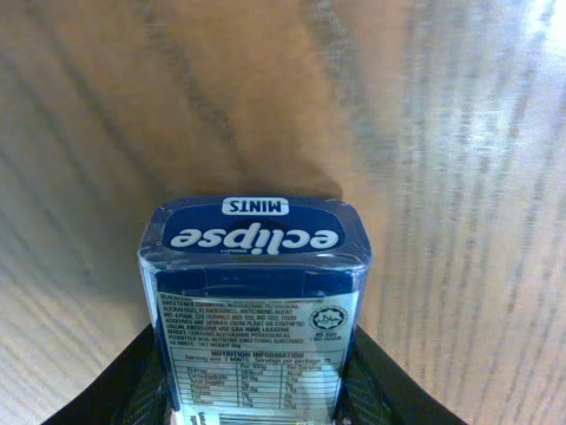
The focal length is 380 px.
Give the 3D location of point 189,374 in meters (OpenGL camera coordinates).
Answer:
(-0.019, -0.033, -0.075)

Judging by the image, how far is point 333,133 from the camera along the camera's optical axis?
0.07 metres

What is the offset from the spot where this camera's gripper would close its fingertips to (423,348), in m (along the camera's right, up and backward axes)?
(0.048, -0.004, -0.017)

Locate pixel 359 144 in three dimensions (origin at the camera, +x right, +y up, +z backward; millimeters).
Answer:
(14, 13, -72)

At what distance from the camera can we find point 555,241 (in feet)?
0.28

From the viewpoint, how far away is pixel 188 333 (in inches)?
2.75

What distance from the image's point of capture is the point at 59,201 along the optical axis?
3.23 inches

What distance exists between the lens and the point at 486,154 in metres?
0.07

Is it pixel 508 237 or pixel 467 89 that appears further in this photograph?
pixel 508 237

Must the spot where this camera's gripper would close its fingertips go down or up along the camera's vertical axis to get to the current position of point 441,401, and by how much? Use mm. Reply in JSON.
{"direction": "down", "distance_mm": 28}

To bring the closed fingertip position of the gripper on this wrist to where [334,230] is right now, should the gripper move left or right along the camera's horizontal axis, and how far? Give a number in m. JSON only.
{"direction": "right", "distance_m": 0.017}

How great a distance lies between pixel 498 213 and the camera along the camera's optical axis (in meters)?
0.08

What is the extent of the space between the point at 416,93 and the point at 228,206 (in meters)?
0.04

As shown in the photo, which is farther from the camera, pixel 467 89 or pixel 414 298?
pixel 414 298

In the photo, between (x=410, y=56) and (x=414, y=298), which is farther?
(x=414, y=298)

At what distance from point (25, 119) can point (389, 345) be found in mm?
106

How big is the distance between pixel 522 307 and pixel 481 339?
0.049 ft

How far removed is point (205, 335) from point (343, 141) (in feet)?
0.14

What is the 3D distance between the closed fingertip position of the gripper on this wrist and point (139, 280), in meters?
0.03

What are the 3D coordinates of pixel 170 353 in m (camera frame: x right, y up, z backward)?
(-0.022, -0.027, -0.073)

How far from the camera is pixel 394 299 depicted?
0.324 ft

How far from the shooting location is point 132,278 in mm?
97

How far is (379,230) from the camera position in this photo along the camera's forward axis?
8.5 centimetres

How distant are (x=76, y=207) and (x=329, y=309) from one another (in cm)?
6.0
